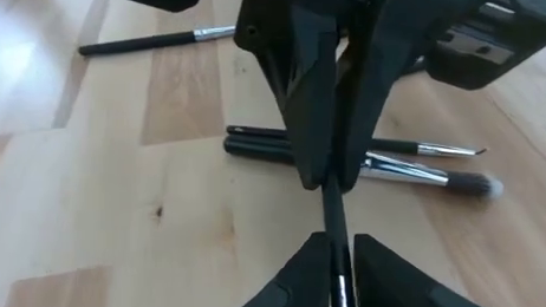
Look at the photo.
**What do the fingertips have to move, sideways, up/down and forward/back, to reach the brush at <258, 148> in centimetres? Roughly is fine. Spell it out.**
Three centimetres to the left; zero centimetres up; nine centimetres forward

